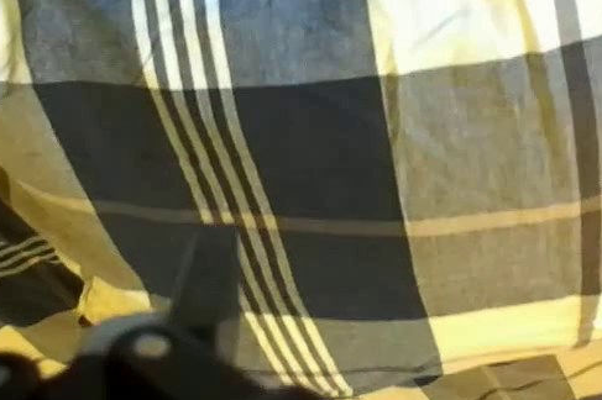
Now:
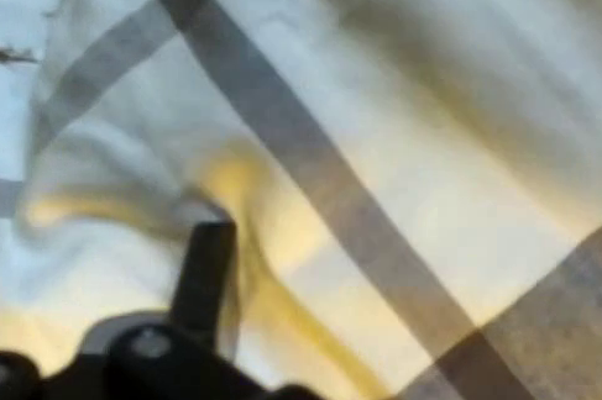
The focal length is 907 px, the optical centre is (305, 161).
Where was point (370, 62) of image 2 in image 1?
out of view
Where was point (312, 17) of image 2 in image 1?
out of view
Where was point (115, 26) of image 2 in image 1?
out of view
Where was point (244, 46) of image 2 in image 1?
out of view
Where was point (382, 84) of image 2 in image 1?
out of view
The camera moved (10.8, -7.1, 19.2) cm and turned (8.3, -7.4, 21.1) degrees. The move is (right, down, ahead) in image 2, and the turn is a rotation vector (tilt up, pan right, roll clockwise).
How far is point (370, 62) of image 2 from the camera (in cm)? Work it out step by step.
Same point in image 1: out of view, so can't triangulate
Depth by eye ≈ 13.9 cm
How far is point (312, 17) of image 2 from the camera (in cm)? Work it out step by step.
Same point in image 1: out of view, so can't triangulate
Depth by eye ≈ 14.0 cm
